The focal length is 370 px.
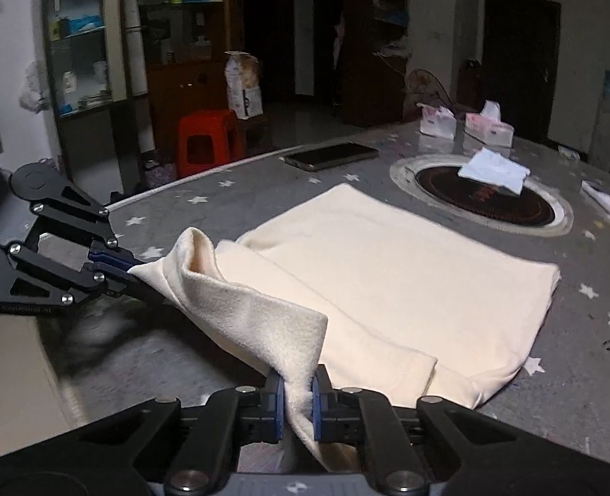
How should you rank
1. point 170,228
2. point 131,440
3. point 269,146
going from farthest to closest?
point 269,146, point 170,228, point 131,440

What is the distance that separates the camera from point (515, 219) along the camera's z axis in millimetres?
440

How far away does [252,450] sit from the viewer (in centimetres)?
17.5

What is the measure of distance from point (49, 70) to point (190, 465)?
5.903 ft

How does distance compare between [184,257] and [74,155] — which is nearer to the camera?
[184,257]

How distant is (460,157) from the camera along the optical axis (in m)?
0.668

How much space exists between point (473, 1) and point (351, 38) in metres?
1.808

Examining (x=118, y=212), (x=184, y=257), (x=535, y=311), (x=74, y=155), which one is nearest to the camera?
(x=184, y=257)

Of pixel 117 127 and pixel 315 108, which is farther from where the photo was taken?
pixel 315 108

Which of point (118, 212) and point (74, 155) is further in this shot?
point (74, 155)

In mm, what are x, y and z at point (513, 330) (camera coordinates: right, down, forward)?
(161, 59, 244)

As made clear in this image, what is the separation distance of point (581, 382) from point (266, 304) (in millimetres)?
242

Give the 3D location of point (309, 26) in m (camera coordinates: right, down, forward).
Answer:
(0.083, -3.039, 4.354)

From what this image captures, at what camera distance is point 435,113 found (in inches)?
31.04

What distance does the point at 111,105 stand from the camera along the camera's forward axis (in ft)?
4.867

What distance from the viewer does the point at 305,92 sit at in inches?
188.03

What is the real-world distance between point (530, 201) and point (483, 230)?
0.194 m

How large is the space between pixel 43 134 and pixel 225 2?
145.0cm

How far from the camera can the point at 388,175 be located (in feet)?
1.790

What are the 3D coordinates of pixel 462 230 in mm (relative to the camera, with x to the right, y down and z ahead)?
(181, -23, 395)

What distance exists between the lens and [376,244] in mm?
352

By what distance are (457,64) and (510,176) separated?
12.926 feet

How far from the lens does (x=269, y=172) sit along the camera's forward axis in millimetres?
551
